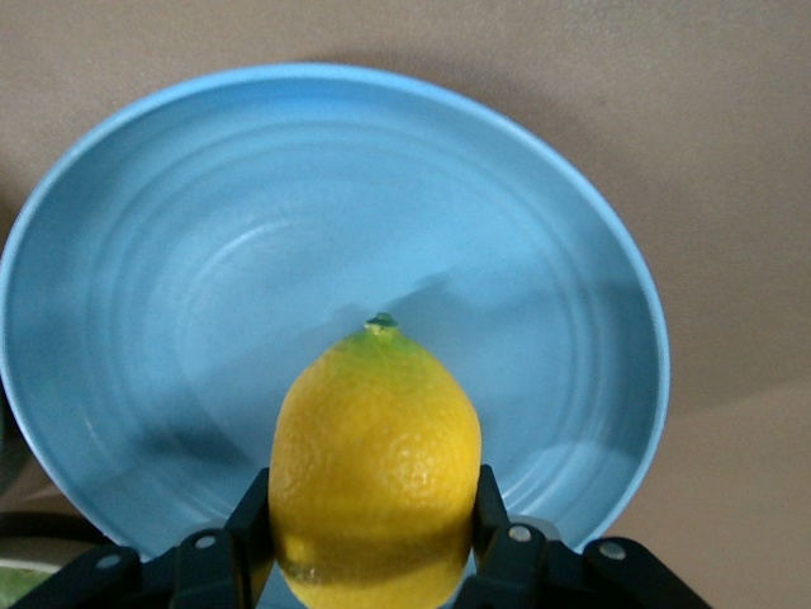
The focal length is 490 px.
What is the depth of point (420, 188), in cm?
13.9
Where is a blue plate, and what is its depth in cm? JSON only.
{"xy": [251, 209], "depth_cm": 14.6}
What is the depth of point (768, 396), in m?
0.173
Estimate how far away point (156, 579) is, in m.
0.106
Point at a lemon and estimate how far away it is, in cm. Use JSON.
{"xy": [375, 456], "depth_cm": 11.8}
